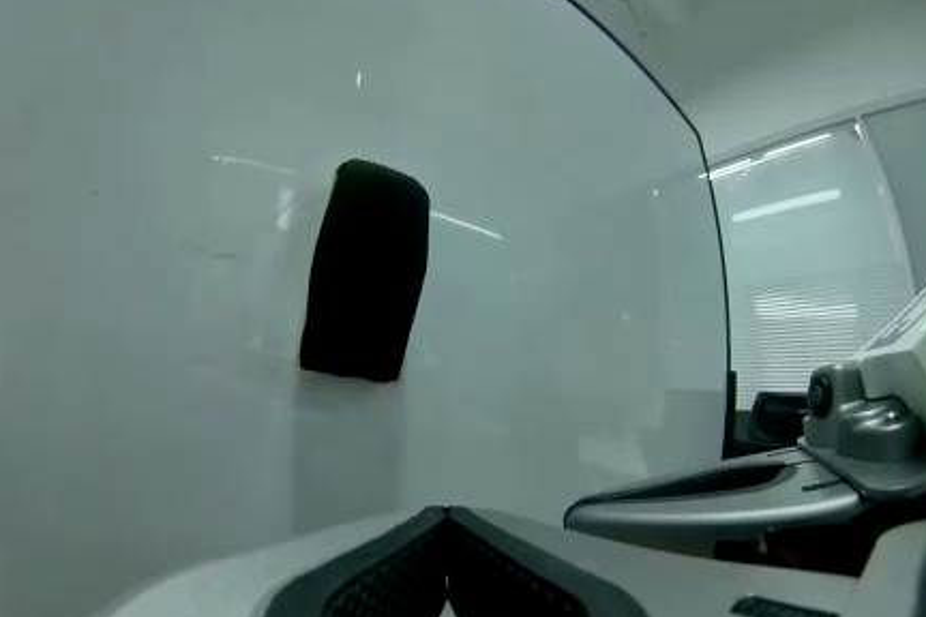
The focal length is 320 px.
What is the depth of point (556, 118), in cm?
27.4
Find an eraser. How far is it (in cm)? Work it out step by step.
Pixel: (367, 273)
Edges: (312, 259), (422, 286)
Size in pixels = √((422 − 312)² + (286 − 259)²) = 113 px
Real size ≈ 6.3 cm
Depth = focal length × real size / size in pixels = 320 × 6.3 / 113 = 17.8 cm
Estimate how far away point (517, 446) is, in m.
0.23
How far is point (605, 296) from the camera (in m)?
0.29
